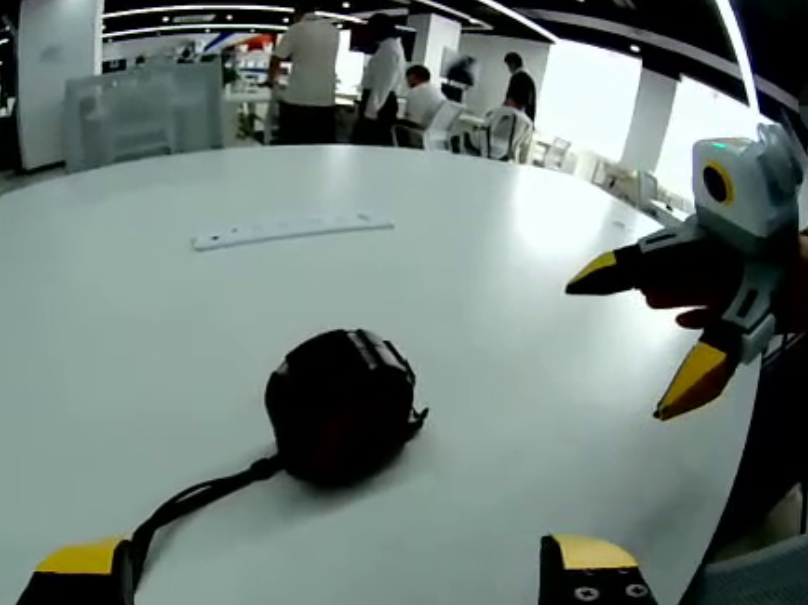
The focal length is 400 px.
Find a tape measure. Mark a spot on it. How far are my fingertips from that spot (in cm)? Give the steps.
Where the fingertips would meet: pixel (362, 536), depth ≈ 11.6 cm
Tape measure: pixel (341, 406), depth ≈ 20.6 cm
Forward = object depth − fingertip depth = 20.6 − 11.6 = 9.0 cm
Right of the fingertips ≈ -0.9 cm
Down from the fingertips ≈ -2.9 cm
Straight-line distance = √(forward² + right² + down²) = √(9.0² + (-0.9)² + (-2.9)²) = 9.5 cm
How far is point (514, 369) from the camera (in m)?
0.35
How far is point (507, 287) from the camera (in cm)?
47.5
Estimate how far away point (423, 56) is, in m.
4.70
